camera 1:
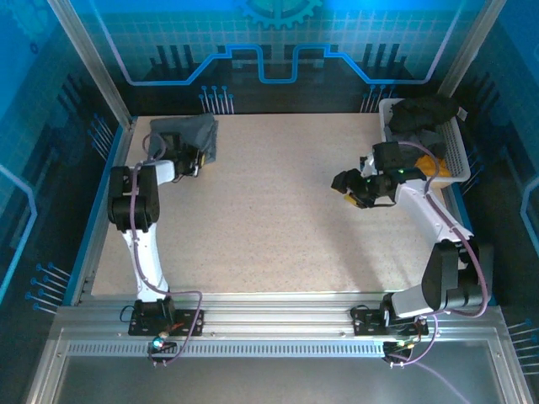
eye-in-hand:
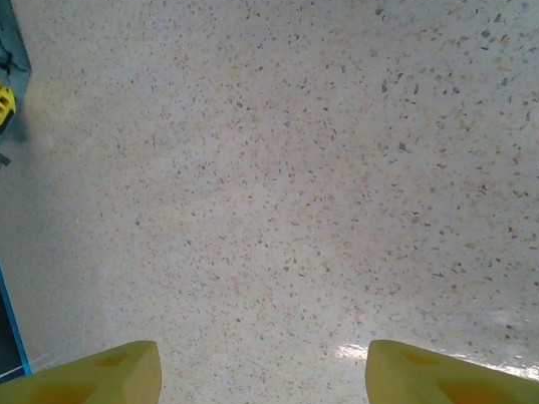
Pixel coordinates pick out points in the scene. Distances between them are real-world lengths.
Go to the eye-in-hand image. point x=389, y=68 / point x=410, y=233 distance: 84 millimeters
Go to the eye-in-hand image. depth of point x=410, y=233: 207 millimeters
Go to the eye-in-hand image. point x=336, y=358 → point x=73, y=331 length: 405 millimeters
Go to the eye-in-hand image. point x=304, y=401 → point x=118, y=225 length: 238 millimeters
